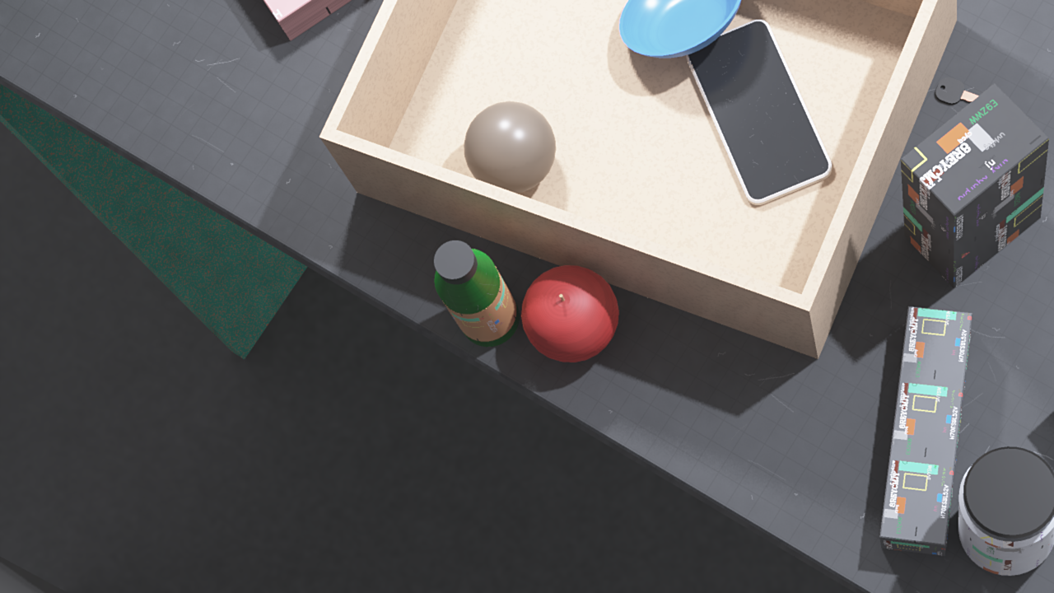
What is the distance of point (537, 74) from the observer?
1883 millimetres

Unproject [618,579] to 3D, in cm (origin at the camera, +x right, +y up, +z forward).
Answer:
(10.6, -32.6, 266.6)

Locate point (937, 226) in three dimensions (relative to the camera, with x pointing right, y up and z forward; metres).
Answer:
(0.298, 0.051, 1.679)

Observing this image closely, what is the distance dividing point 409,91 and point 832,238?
0.402m

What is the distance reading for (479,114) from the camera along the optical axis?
71.56 inches

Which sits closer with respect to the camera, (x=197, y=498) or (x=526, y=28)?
(x=526, y=28)

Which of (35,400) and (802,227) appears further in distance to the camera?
(35,400)

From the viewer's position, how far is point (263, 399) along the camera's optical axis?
110.66 inches

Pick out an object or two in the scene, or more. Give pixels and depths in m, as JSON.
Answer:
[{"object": "bowl", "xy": [674, 25], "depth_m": 1.865}, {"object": "jar", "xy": [1007, 511], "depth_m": 1.588}]

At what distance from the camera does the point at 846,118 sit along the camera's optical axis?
1826 millimetres

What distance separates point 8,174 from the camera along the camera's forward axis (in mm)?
2968

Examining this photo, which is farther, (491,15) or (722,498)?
(491,15)

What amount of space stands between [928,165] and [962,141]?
3.0 centimetres

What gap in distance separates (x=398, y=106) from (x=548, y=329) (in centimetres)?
24.9

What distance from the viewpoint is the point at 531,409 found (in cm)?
274.8

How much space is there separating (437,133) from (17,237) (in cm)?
120.2

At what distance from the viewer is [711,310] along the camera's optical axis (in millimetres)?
1769

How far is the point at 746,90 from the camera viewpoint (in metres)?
1.839
